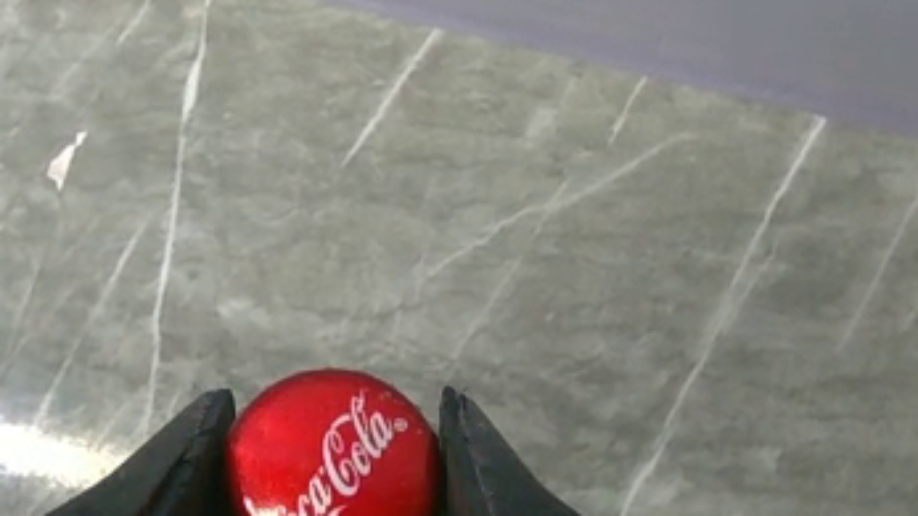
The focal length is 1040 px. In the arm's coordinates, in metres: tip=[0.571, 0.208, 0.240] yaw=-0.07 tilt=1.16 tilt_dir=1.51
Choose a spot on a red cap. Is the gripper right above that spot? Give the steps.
Red cap: at (332, 448)
Where the gripper would land: (334, 419)
Offset right in the image ≈ 0.001 m
Offset up in the image ≈ -0.007 m
Image right, in the arm's axes = (cos(yaw), sin(yaw)) = (cos(-0.07), sin(-0.07)) = (0.998, -0.070)
Image up, in the arm's axes = (-sin(yaw), cos(yaw)) = (0.070, 0.998)
Move = offset right × image right + offset up × image up = 0.001 × (0.998, -0.070) + (-0.007) × (0.070, 0.998) = (0.001, -0.007) m
New position = tip + move = (0.571, 0.208) + (0.001, -0.007) = (0.572, 0.201) m
Distance to move = √(0.001² + (-0.007)²) = 0.007 m
Lined up (within 0.02 m)? 0.007 < 0.02, so yes
